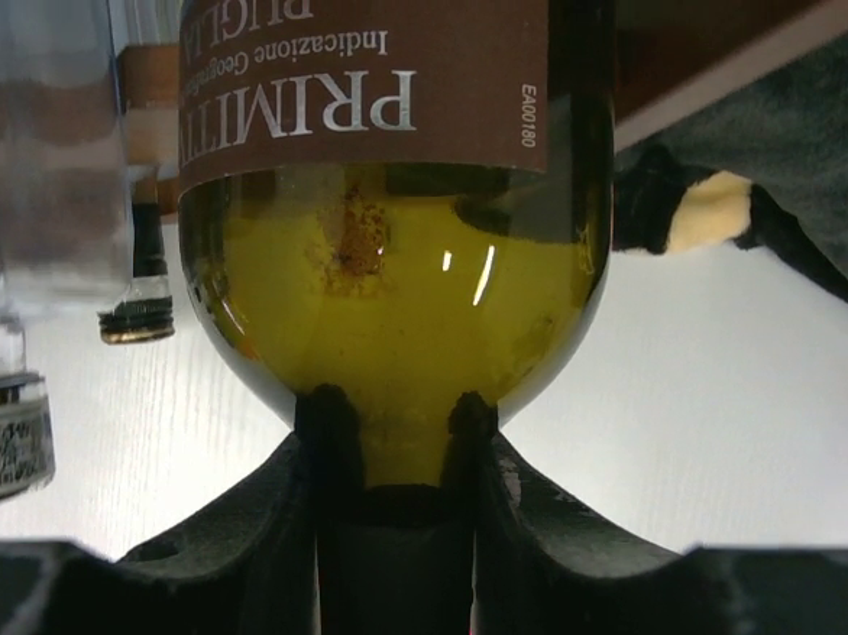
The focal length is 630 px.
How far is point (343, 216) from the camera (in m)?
0.090
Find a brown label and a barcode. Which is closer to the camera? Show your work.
Brown label: at (326, 80), depth ≈ 8.7 cm
Barcode: at (23, 434), depth ≈ 11.8 cm
Compare the depths: 8.7 < 11.8
Closer: brown label
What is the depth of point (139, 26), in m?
0.146
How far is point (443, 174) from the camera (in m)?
0.089
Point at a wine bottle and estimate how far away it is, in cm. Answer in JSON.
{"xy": [398, 122], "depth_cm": 8.7}
